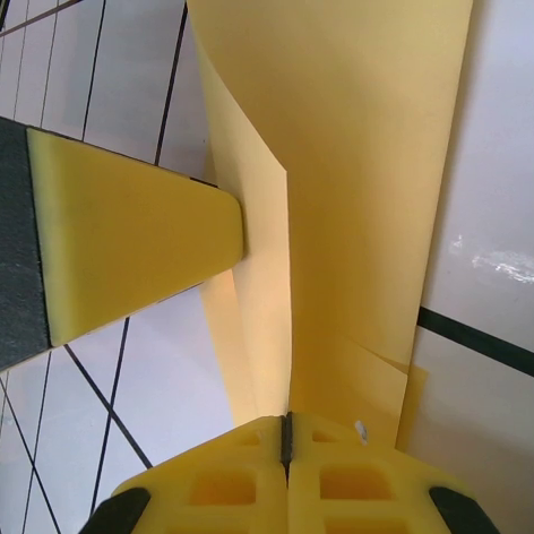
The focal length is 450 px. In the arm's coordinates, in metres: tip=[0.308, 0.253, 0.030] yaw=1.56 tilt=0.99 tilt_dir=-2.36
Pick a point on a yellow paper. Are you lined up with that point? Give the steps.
Yellow paper: pixel (342, 84)
Going straight down, the gripper lands at: (337, 431)
Error right in the image ≈ 0.009 m
Error up in the image ≈ 0.081 m
Image right, in the arm's axes = (cos(yaw), sin(yaw)) = (cos(1.56), sin(1.56)) = (0.011, 1.000)
Image up, in the arm's axes = (-sin(yaw), cos(yaw)) = (-1.000, 0.011)
Move = error right * image right + error up * image up = 0.009 * (0.011, 1.000) + 0.081 * (-1.000, 0.011) = (-0.081, 0.010) m
New position = tip + move = (0.308, 0.253) + (-0.081, 0.010) = (0.227, 0.263) m
Length of the move = sqrt((-0.081)^2 + 0.010^2) = 0.082 m
Lined up (within 0.02 m)? 0.082 >= 0.02, so no
